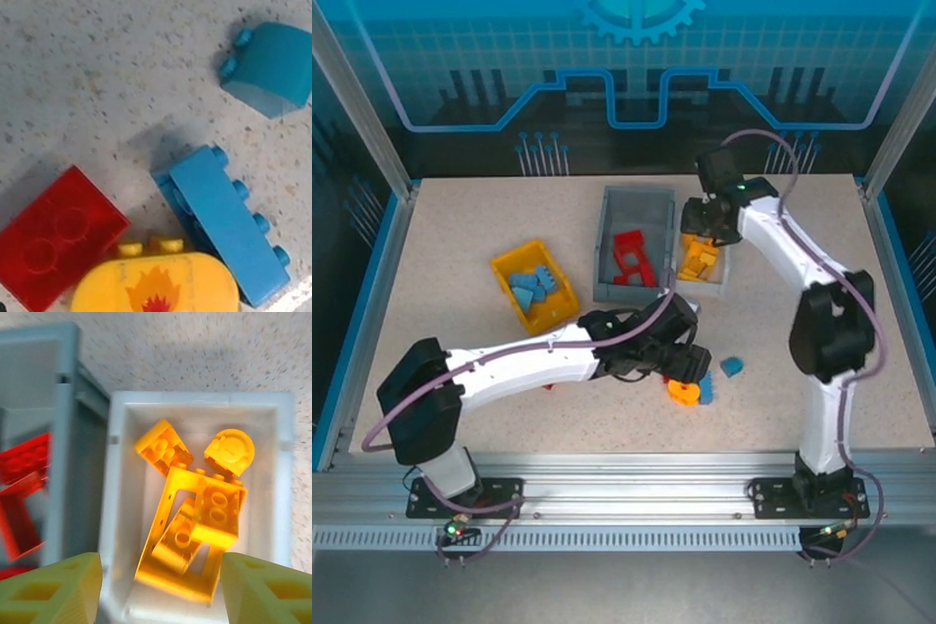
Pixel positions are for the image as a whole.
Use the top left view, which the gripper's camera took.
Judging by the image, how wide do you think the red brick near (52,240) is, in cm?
~3.2 cm

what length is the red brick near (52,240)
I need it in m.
~0.047 m

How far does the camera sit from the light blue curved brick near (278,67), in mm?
~212 mm

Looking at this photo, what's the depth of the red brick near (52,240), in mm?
~187 mm

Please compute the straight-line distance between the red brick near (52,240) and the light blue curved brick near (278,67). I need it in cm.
~11.3 cm

